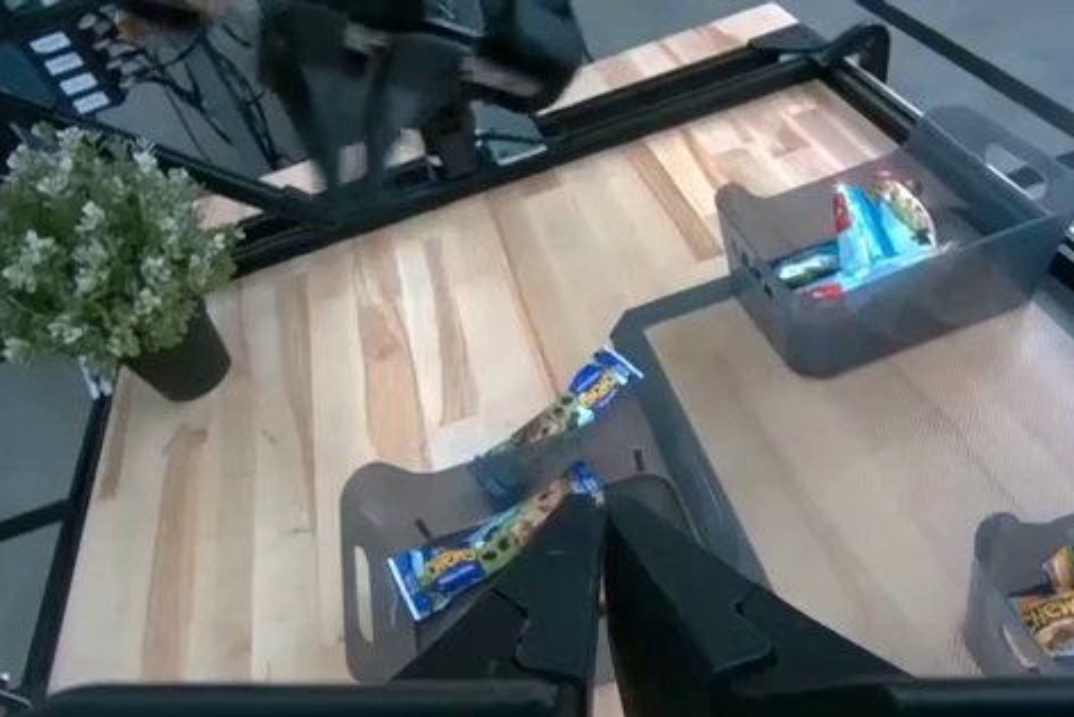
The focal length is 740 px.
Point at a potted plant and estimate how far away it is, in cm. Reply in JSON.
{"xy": [83, 253], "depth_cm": 47.3}
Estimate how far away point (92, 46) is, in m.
1.546
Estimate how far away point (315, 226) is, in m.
0.726
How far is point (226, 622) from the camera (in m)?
0.475
